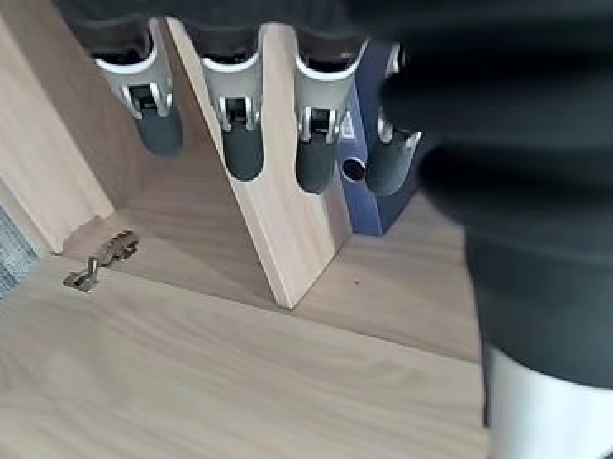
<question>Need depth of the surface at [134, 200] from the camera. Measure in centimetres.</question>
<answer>Approximately 68.9cm.</answer>
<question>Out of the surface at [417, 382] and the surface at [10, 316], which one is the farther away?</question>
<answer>The surface at [10, 316].</answer>
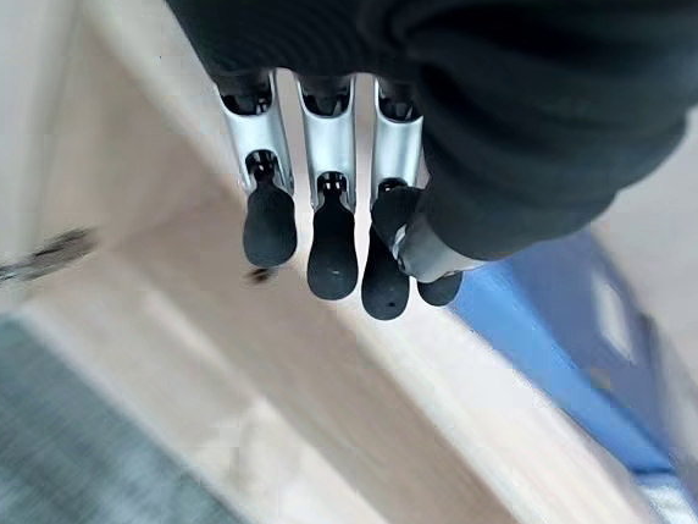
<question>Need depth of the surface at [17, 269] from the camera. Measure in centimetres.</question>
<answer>Approximately 33.1cm.</answer>
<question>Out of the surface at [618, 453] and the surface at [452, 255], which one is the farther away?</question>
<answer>The surface at [618, 453].</answer>
